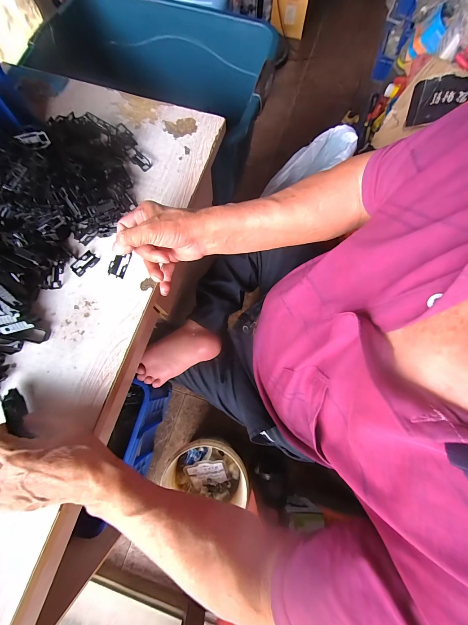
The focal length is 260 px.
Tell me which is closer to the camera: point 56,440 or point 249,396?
point 56,440

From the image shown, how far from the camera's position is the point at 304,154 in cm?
80.1

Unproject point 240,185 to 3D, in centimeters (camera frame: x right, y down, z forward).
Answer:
(3.9, -70.5, 141.6)

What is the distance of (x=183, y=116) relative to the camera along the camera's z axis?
471 millimetres

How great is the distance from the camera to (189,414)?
1.05 m

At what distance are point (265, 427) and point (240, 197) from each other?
51.57 inches

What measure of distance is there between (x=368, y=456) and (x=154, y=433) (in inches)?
38.72

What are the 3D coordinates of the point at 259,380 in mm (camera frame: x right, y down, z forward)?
(42, 113, 424)

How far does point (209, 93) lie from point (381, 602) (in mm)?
1152

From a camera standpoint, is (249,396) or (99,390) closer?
(99,390)

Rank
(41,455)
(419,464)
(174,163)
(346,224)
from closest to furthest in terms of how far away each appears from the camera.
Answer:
1. (419,464)
2. (41,455)
3. (346,224)
4. (174,163)

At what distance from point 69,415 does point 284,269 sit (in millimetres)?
509

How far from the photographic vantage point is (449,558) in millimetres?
144

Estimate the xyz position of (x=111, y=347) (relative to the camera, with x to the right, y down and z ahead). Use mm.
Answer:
(-172, 49, 359)

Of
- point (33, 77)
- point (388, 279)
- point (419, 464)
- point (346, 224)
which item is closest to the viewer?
point (419, 464)

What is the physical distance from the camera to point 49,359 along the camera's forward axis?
1.157 feet

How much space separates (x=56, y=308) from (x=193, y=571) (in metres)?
0.36

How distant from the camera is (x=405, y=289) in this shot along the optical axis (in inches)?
7.60

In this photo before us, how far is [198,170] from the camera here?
439mm

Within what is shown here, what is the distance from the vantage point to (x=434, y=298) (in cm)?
17.0

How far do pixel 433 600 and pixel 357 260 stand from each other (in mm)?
247

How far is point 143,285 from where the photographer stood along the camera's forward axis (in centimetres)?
38.5

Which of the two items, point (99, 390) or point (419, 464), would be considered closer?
point (419, 464)
